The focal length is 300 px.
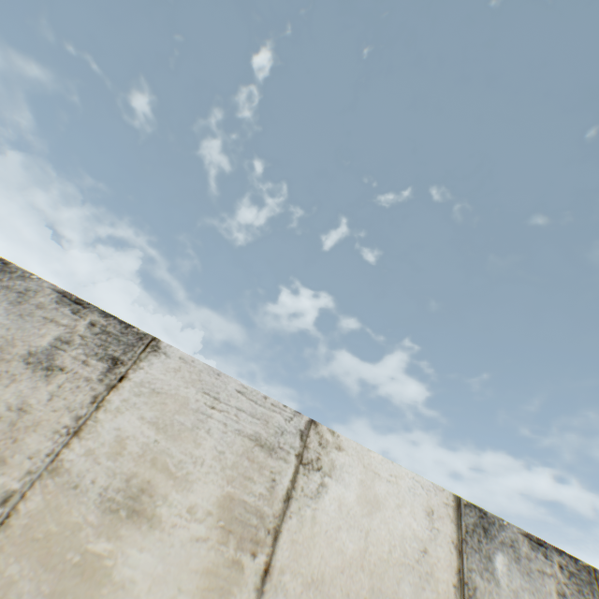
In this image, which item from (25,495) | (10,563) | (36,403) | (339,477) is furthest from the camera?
(339,477)

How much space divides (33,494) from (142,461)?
17.6 inches

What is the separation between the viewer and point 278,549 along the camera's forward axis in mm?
1609

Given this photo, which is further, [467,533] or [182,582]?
[467,533]

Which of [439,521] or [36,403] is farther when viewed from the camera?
[439,521]

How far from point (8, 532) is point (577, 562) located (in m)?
3.62

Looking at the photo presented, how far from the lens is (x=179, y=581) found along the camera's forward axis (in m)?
1.40

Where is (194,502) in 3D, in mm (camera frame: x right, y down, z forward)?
(-557, 1072, 1585)

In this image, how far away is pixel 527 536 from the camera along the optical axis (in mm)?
2225

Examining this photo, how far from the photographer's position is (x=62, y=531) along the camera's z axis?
1.35 m

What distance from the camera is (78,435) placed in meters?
1.55

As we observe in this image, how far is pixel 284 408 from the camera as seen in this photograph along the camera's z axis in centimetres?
206

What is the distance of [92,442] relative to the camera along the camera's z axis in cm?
156

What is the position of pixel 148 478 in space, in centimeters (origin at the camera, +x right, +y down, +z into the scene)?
(-79, 94, 157)

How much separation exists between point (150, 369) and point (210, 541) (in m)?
0.99

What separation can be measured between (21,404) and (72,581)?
85 cm

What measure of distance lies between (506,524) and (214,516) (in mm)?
2145

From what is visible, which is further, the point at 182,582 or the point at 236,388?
the point at 236,388

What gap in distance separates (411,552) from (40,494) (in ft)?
6.75

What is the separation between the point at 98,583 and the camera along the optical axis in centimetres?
130

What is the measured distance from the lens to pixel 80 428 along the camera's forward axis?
1.58 m

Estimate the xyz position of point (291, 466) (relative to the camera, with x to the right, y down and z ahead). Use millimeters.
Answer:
(-50, 1042, 1868)

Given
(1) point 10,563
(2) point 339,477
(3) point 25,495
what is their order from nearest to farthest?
(1) point 10,563 → (3) point 25,495 → (2) point 339,477
